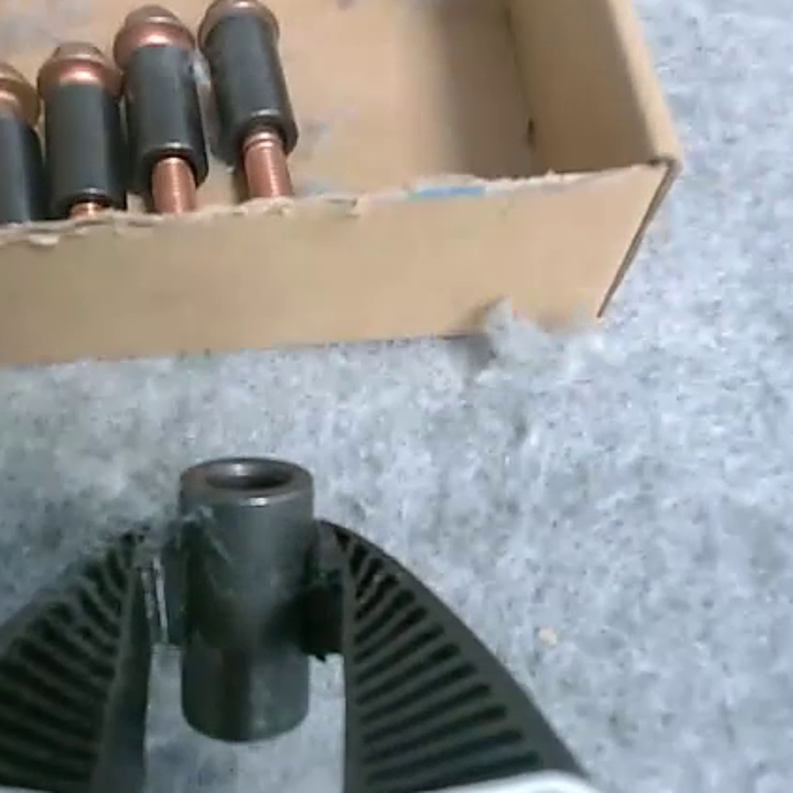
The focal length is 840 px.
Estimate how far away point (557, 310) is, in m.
0.170
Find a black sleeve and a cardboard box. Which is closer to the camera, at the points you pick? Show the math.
Black sleeve: pixel (243, 622), depth ≈ 10.9 cm
Cardboard box: pixel (233, 286), depth ≈ 15.6 cm
Compare the depths: 10.9 < 15.6
Closer: black sleeve
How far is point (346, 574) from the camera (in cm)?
11.0
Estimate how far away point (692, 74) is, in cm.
21.7
